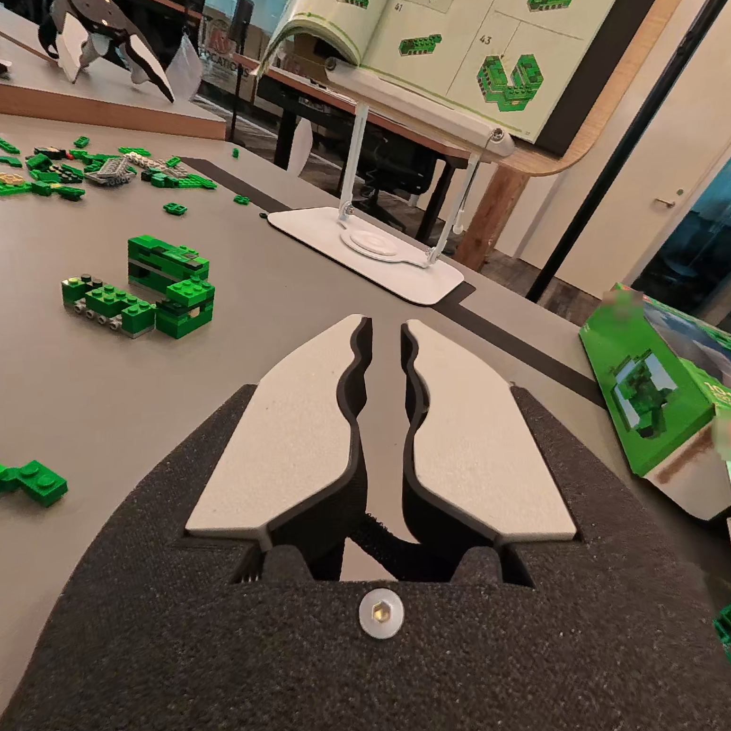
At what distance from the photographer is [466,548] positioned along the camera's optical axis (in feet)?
0.220

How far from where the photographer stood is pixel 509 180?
2.163 meters

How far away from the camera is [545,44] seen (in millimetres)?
314

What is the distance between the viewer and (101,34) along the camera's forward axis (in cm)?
57.4

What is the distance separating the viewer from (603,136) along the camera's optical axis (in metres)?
2.900

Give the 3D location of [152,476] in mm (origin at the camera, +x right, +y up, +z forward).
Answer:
(-40, -21, 75)

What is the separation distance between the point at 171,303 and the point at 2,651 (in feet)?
0.552

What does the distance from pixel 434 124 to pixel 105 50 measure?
1.878 feet

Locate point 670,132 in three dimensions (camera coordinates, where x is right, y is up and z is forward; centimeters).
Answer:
(229.3, 175.5, 266.7)

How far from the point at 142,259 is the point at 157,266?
0.035ft

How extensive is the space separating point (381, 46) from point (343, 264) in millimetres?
215

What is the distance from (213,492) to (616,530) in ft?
0.229

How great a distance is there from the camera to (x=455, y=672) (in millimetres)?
45

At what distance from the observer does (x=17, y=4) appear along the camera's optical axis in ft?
9.528

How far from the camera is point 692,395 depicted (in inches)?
9.87

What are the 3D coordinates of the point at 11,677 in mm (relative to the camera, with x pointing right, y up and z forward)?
(-98, -86, 116)

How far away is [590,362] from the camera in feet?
1.347

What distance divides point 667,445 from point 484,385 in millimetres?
246
